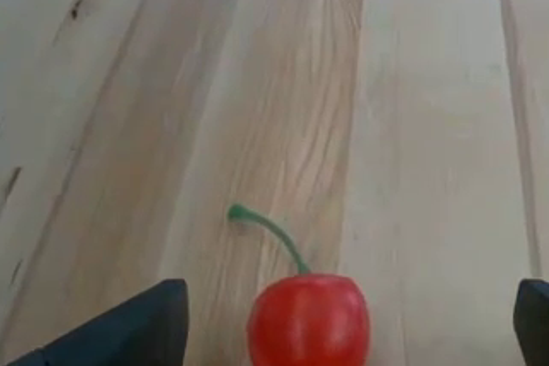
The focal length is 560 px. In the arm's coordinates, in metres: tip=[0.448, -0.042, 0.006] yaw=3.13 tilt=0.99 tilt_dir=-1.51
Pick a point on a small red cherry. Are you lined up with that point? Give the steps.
Small red cherry: at (308, 337)
Going straight down, the gripper lands at: (362, 304)
Gap right in the image ~ -0.010 m
Gap up in the image ~ -0.007 m
Image right, in the arm's axes = (cos(yaw), sin(yaw)) = (cos(3.13), sin(3.13)) = (-1.000, 0.012)
Image up, in the arm's axes = (-sin(yaw), cos(yaw)) = (-0.012, -1.000)
Move = gap right * image right + gap up * image up = -0.010 * (-1.000, 0.012) + (-0.007) * (-0.012, -1.000) = (0.010, 0.007) m
New position = tip + move = (0.448, -0.042) + (0.010, 0.007) = (0.458, -0.035) m
Distance to move = sqrt(0.010**2 + 0.007**2) = 0.012 m
Lined up (within 0.02 m)? 0.012 < 0.02, so yes
